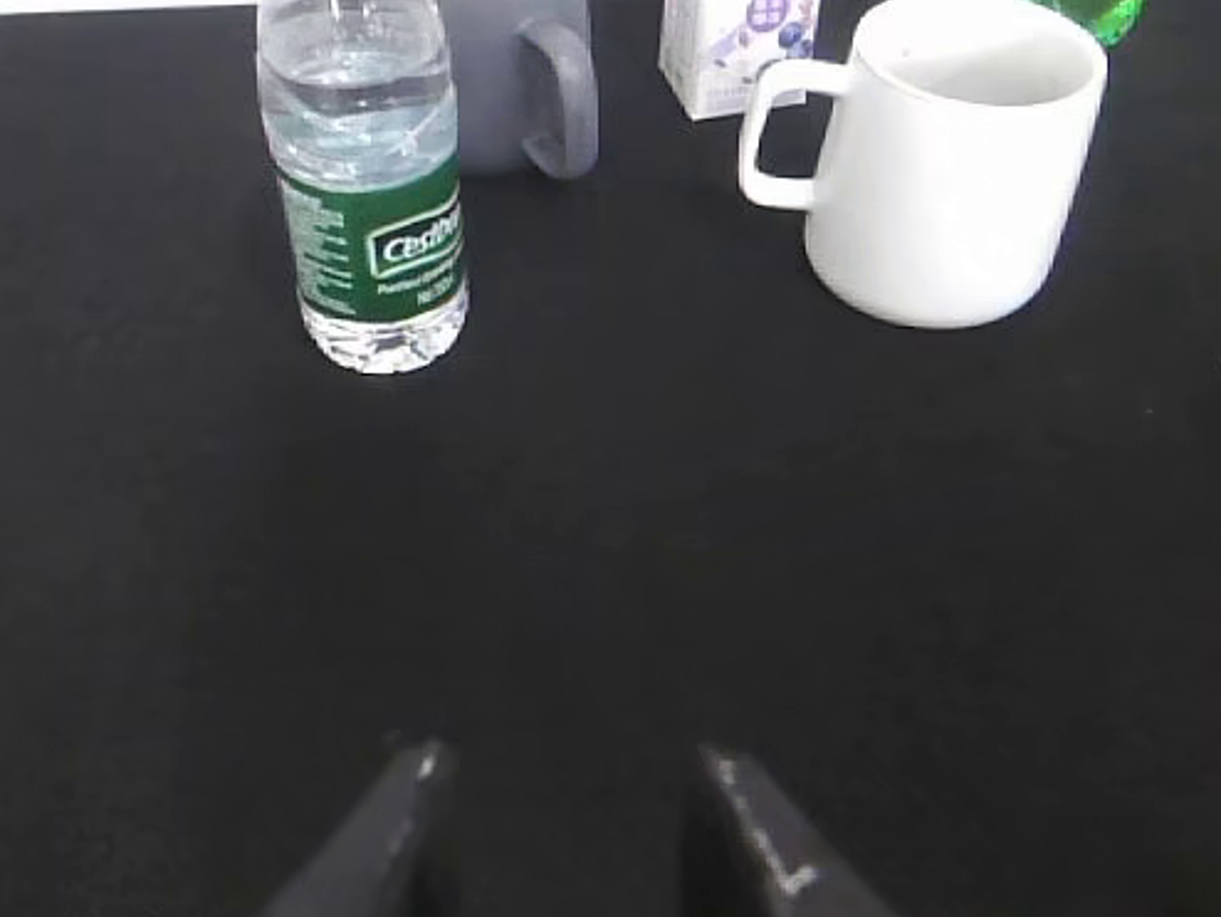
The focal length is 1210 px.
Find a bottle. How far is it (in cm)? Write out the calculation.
Position in the image: (354, 63)
Endpoints: (281, 175), (454, 149)
Span in pixels = sqrt((454 - 281)^2 + (175 - 149)^2) = 175 px
True span: about 5.3 cm
Distance from the camera = focal length * true span / span in pixels = 1210 * 5.3 / 175 = 36.6 cm
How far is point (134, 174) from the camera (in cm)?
49.8
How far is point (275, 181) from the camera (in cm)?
49.5
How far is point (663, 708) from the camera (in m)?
0.327
